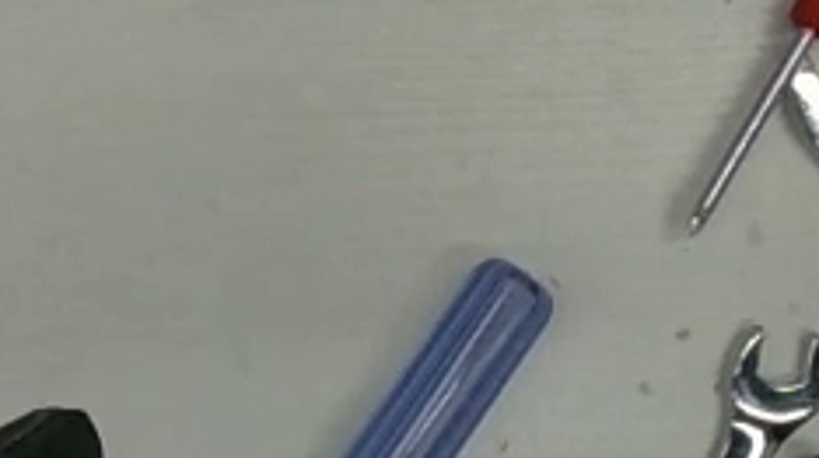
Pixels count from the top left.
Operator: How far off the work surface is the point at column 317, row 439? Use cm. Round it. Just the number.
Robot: 0
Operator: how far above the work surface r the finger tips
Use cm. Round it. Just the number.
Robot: 17
